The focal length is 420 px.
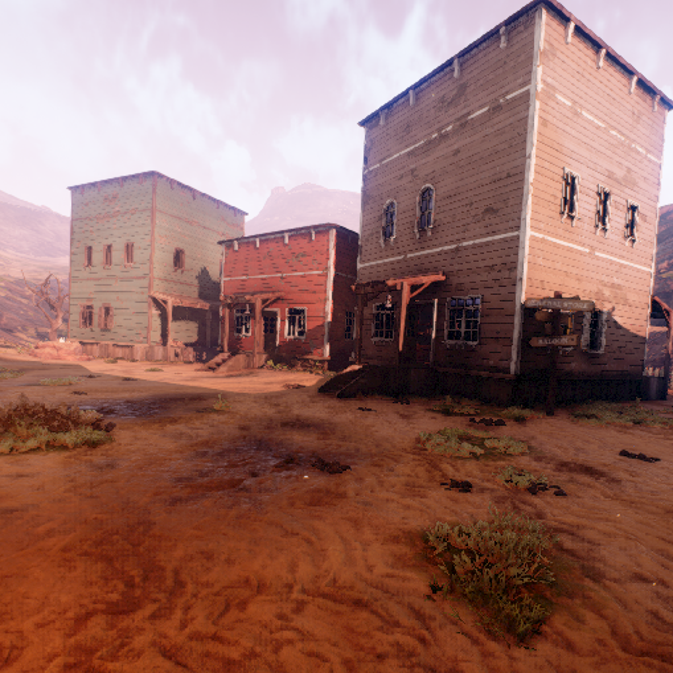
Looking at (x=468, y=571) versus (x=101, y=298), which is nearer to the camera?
(x=468, y=571)

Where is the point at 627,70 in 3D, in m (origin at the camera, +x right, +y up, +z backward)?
(9.56, 8.69, -14.34)

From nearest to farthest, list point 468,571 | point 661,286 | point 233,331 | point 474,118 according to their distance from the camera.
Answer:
point 468,571
point 474,118
point 233,331
point 661,286

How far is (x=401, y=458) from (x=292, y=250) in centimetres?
1647

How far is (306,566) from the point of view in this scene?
3.14m

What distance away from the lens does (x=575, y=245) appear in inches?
521

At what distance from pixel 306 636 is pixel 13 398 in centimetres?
994

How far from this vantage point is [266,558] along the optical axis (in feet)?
10.7

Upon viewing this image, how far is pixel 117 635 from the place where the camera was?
2.35m

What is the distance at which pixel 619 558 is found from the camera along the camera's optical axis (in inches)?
138

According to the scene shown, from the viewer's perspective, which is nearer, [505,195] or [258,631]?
[258,631]

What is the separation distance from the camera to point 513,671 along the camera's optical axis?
221 cm

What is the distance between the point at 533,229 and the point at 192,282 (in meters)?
22.2

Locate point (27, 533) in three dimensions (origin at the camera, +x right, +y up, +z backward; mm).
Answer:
(-2594, -1657, -3483)

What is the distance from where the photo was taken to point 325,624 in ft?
8.27

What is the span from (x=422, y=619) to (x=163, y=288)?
2658 cm

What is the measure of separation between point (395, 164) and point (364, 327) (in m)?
6.49

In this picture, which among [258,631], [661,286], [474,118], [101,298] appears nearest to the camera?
[258,631]

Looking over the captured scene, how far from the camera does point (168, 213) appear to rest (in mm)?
26530

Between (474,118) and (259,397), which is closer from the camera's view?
(259,397)

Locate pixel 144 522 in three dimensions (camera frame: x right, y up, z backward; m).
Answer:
(-1.76, -1.72, -3.81)

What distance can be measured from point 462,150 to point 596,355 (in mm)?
8151

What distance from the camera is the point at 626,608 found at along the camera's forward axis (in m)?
2.84
